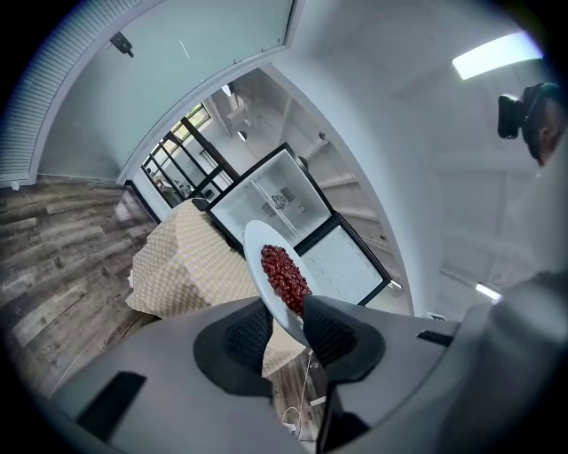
The distance between the camera and the point at 382,149 comes out to 142 cm.
The estimated depth of the point at 225,146 from the camera is 433 cm.
From the viewpoint of this photo, the point at 240,135 is 434 cm away.
Relative to the camera, the point at 393,283 sits at a depth of 393 cm.
